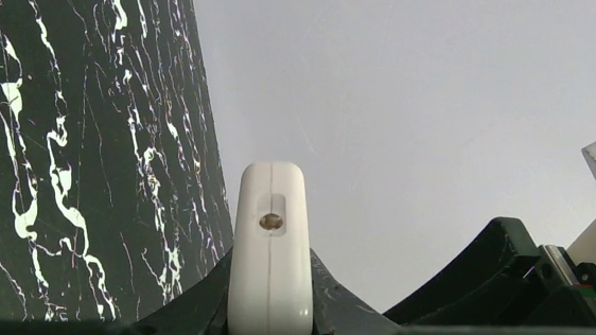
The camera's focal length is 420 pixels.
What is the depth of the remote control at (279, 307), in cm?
8.4
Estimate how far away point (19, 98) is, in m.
0.251
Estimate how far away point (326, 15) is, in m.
0.675
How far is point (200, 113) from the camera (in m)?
0.599
